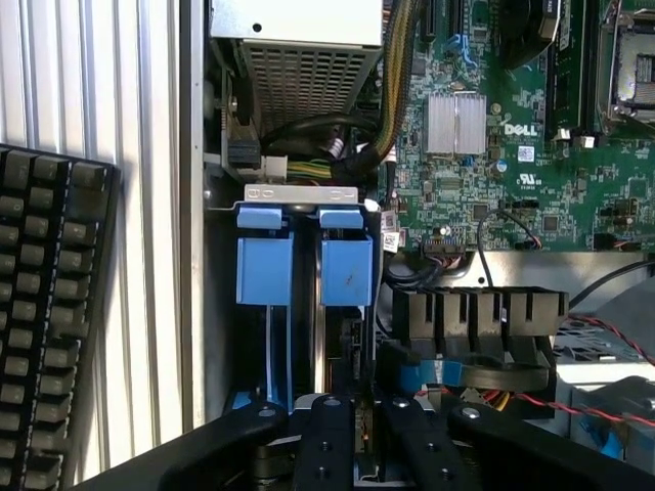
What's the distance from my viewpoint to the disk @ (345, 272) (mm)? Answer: 161 millimetres
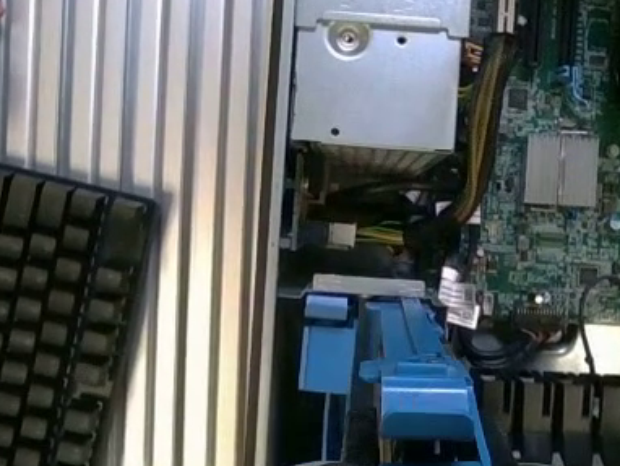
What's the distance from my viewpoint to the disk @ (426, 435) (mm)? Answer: 119 millimetres
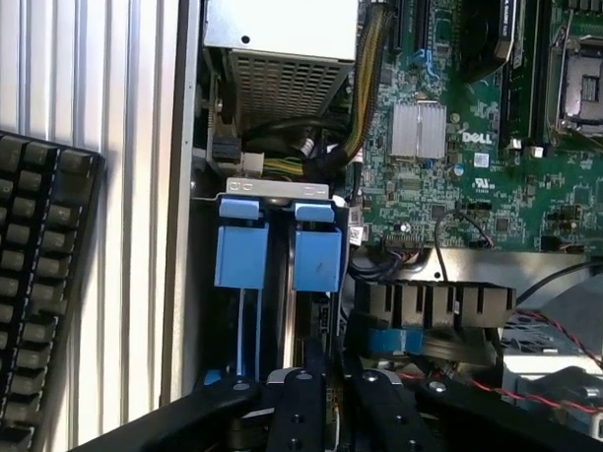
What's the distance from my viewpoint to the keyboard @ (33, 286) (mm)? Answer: 273 millimetres
